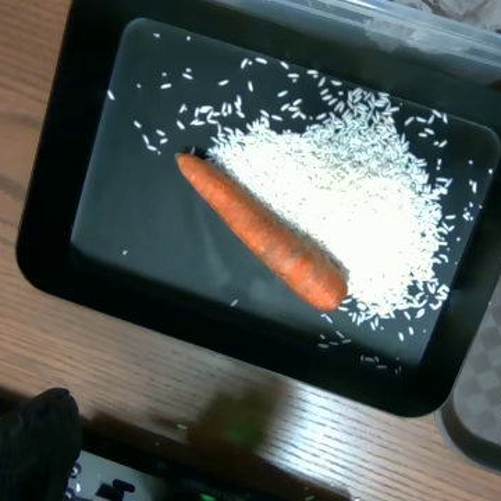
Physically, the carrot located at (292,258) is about 132mm in length.
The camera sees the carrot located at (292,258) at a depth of 266mm.
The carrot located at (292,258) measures 25mm across.
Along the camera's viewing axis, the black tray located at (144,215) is 297mm out.
